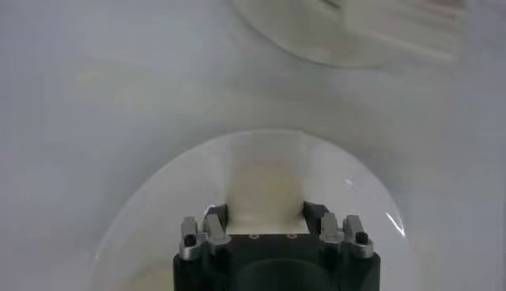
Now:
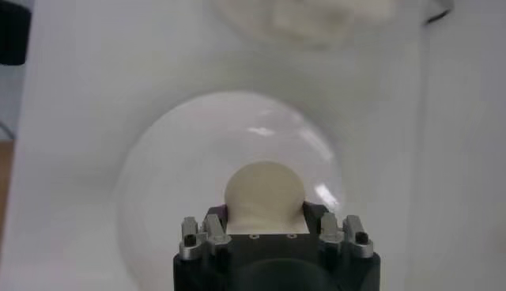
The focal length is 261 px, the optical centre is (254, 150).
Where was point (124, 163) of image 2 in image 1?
[107, 230]
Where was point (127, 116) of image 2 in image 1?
[114, 162]
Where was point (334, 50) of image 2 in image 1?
[396, 65]
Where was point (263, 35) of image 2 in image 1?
[304, 46]
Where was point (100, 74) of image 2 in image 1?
[78, 103]
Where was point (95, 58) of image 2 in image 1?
[71, 80]
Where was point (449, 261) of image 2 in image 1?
out of view
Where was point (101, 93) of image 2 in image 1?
[78, 130]
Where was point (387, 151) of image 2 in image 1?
[469, 201]
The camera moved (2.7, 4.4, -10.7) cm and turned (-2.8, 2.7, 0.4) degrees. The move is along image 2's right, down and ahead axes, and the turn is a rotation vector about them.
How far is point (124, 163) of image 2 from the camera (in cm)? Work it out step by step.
In image 1: (107, 230)
Lens distortion: small
Without the rotation = (107, 230) rotated by (2.8, -2.7, -0.4) degrees = (93, 219)
Shift in y = 219 - 163 = 56 px
Pixels from centre = 219 - 150 = 69 px
Depth = (focal length · move down - pixels from centre · move ahead) / shift = (261 · 4.4 - 69 · (-10.7)) / 56 = (1148.4 - (-738.3)) / 56 = 1886.7 / 56 = 33.7 cm
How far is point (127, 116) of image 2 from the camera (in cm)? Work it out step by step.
In image 1: (114, 162)
Lens distortion: small
Without the rotation = (114, 162) rotated by (2.8, -2.7, -0.4) degrees = (98, 150)
Shift in y = 150 - 116 = 34 px
Pixels from centre = 150 - 150 = 0 px
Depth = (focal length · move down - pixels from centre · move ahead) / shift = (261 · 4.4 - 0 · (-10.7)) / 34 = (1148.4 - 0) / 34 = 1148.4 / 34 = 33.8 cm
